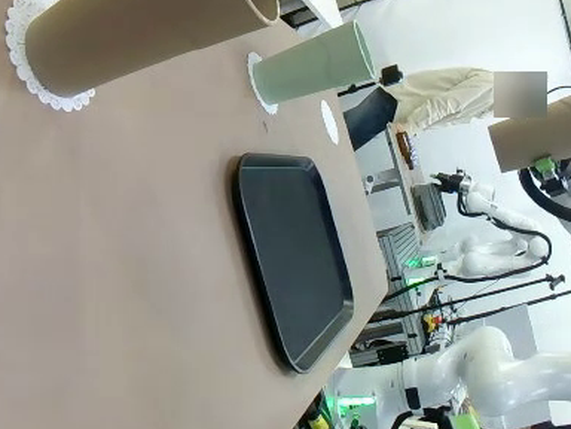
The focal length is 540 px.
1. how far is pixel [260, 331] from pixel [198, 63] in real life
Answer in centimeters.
30.1 centimeters
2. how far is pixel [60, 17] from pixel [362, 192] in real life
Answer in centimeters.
107.0 centimeters
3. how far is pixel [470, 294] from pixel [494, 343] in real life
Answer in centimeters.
194.8 centimeters
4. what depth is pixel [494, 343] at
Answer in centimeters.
99.9 centimeters
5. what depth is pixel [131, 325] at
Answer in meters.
0.361 meters
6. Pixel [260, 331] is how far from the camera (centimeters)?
55.7 centimeters
